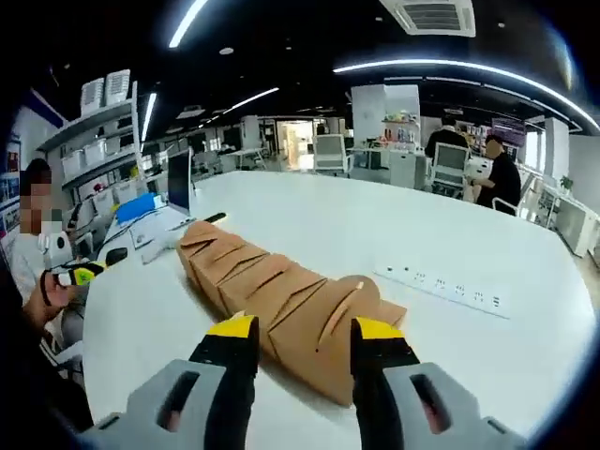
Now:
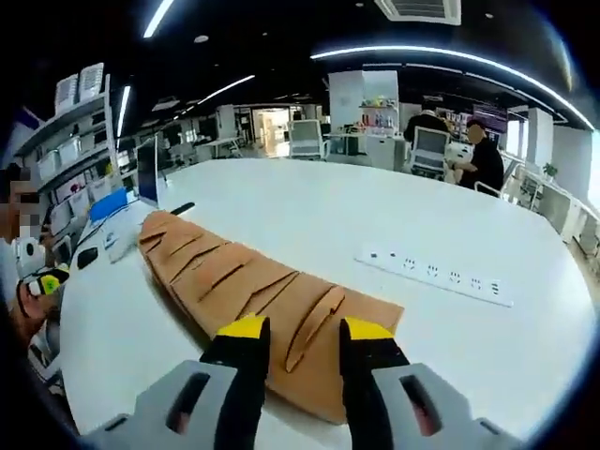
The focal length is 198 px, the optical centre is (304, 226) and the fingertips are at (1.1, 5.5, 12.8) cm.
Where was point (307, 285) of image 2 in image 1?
[334, 289]
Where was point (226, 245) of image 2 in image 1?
[266, 255]
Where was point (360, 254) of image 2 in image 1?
[377, 267]
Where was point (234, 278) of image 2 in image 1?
[275, 282]
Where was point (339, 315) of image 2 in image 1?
[350, 315]
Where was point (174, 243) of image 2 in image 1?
[219, 250]
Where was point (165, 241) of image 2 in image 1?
[207, 248]
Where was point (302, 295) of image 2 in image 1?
[330, 297]
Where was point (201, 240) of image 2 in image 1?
[242, 249]
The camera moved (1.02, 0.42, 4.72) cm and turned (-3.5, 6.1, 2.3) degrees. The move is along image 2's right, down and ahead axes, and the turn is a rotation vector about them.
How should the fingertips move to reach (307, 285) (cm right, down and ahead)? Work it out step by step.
In image 1: (334, 289)
Lens distortion: too large to triangulate
Depth by eye ≈ 15.4 cm
Right of the camera = (x − centre x) × depth ÷ focal length = (307 − 304) × 15.4 ÷ 198 = 0.2 cm
Down from the camera = (y − centre y) × depth ÷ focal length = (285 − 226) × 15.4 ÷ 198 = 4.6 cm
From the fingertips = (right, down, depth) − fingertips = (0.2, 4.6, 15.4) − (1.1, 5.5, 12.8) = (-0.9, -0.9, 2.6) cm
Between the fingers? no
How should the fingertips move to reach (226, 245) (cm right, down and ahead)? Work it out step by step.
In image 1: (266, 255)
Lens distortion: too large to triangulate
Depth by eye ≈ 21.3 cm
Right of the camera ≈ -8.9 cm
Down from the camera ≈ 2.1 cm
From the fingertips = (right, down, depth) − fingertips = (-8.9, 2.1, 21.3) − (1.1, 5.5, 12.8) = (-10.0, -3.4, 8.5) cm
Between the fingers? no
